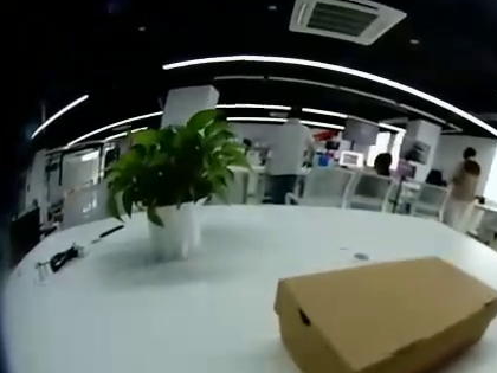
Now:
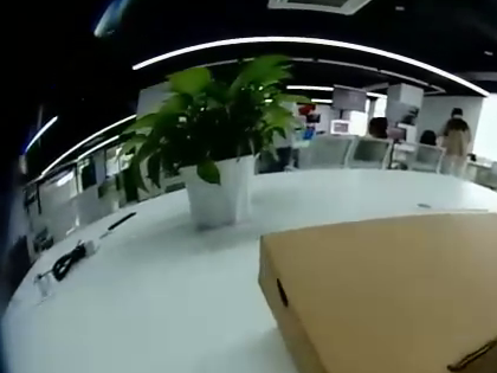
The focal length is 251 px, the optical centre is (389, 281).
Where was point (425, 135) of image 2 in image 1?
[431, 174]
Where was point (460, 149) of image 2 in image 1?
[468, 191]
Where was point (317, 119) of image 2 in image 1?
[336, 146]
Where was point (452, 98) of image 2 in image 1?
[466, 138]
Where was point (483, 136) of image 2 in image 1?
[495, 179]
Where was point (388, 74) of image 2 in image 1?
[406, 108]
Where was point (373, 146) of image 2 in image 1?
[375, 182]
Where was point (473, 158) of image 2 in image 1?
[482, 200]
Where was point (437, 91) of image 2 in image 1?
[454, 130]
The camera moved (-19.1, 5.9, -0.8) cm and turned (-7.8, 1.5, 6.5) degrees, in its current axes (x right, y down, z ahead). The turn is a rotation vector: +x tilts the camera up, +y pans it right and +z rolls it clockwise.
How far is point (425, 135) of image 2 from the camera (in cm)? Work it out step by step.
Same point in image 1: (431, 174)
Lens distortion: too large to triangulate
Estimated depth ≈ 317.6 cm
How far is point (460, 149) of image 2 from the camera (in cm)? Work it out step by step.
Same point in image 1: (468, 191)
Lens distortion: too large to triangulate
Estimated depth ≈ 306.1 cm
